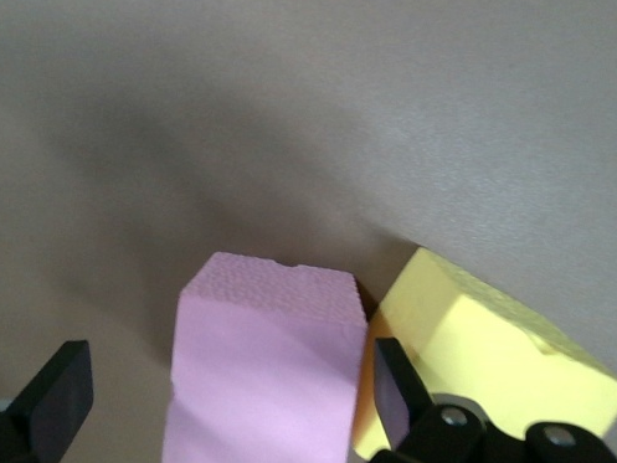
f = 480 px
Euclidean distance to the purple block from fingertips	0.8 inches
